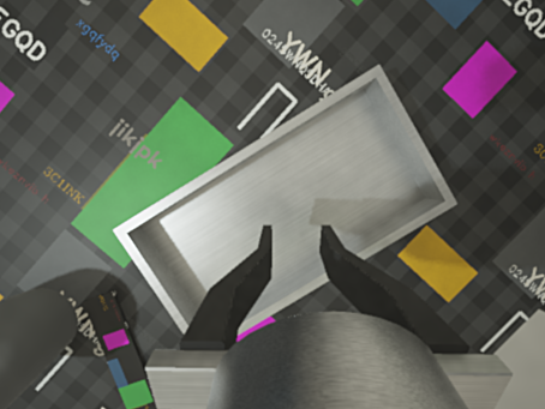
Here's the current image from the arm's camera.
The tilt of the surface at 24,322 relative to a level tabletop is 84°.
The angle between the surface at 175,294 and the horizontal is 89°.
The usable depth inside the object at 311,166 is 2.2 cm.
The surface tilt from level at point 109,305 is 1°.
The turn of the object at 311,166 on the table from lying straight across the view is 32°.
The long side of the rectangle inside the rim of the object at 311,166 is 21.4 cm.
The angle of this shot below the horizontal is 83°.
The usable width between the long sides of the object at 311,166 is 10.4 cm.
